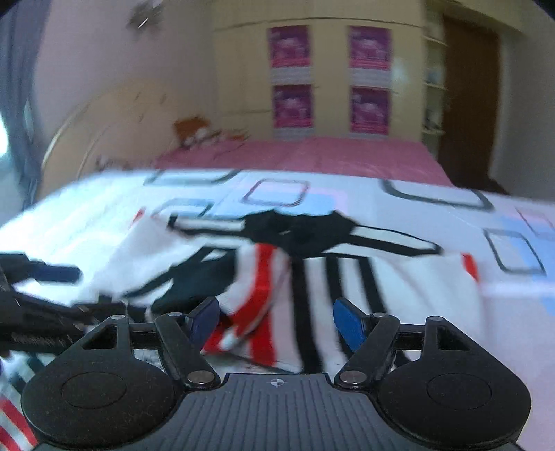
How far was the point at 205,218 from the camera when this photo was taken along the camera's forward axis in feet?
1.316

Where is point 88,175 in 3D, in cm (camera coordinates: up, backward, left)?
(34.7, -109.3, 101.3)

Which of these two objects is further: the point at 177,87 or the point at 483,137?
the point at 483,137

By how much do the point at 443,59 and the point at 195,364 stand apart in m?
3.298

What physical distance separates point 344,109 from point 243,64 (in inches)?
43.06

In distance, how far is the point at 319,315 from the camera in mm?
222

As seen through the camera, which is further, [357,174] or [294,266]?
[357,174]

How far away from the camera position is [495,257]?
275 mm

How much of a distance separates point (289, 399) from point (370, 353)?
30 millimetres

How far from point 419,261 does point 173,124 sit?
196.7 cm

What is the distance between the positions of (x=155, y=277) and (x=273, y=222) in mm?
177

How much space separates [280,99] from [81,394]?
2643 millimetres

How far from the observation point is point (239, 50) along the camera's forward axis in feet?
6.684

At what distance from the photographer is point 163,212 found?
43.8 cm

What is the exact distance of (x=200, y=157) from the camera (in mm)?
1655

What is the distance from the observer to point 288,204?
0.430 meters

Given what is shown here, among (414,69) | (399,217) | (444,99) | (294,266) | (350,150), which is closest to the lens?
(294,266)

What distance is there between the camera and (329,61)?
77.00 inches

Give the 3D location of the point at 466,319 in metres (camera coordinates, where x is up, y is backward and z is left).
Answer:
(-0.078, -0.197, -0.186)

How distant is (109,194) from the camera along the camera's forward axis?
0.548 m

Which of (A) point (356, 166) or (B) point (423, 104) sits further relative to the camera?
(B) point (423, 104)

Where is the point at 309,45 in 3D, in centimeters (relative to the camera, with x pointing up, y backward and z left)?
(181.1, -190.0, -30.2)

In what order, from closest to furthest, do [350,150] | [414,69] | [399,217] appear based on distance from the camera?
[399,217]
[350,150]
[414,69]
